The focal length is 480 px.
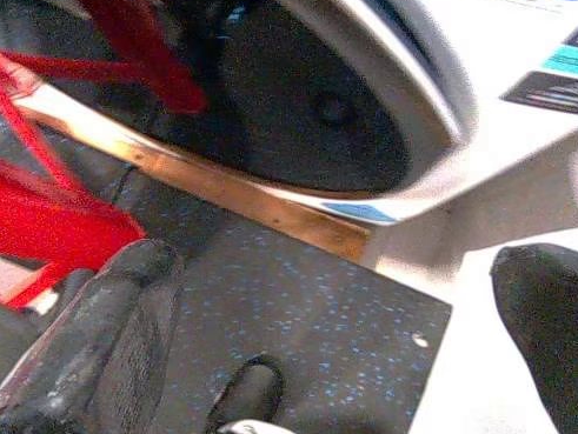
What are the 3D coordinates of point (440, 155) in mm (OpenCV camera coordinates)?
(93, -38, 297)

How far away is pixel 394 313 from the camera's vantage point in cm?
65.4

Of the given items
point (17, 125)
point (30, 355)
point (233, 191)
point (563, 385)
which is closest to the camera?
point (30, 355)

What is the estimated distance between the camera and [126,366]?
63mm

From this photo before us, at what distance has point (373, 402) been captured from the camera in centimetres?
63.5

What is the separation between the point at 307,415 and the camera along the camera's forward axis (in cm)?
63.0

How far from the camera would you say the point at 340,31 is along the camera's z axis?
0.21 meters

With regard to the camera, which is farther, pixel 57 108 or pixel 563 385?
pixel 57 108

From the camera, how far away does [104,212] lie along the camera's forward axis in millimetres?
598

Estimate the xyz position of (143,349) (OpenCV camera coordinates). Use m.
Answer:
(-0.022, 0.020, 0.069)

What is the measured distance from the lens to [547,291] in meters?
0.09

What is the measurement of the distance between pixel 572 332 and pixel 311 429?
1.999 ft

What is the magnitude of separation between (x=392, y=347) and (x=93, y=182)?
48.7 centimetres

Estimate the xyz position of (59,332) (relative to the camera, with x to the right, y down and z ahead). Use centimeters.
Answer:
(-3.1, 1.5, 6.1)

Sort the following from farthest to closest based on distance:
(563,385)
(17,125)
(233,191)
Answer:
(233,191)
(17,125)
(563,385)

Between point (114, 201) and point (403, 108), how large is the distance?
52.7cm

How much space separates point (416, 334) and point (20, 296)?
501mm

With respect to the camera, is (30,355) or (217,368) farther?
(217,368)

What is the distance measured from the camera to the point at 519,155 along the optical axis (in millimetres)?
327

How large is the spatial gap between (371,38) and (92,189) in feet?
1.92

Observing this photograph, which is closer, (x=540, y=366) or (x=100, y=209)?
(x=540, y=366)

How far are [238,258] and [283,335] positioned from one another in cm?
12.3

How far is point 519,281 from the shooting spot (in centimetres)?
9.4
